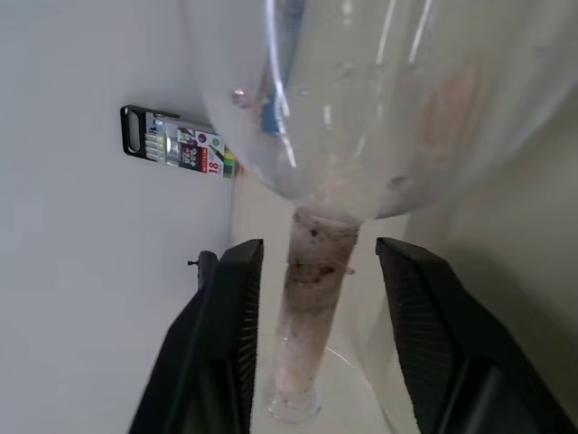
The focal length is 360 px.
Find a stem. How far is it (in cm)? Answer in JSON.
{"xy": [316, 297], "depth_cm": 9.8}
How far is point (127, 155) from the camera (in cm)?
57.9
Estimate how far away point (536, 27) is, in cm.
6.3
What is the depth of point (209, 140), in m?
0.51
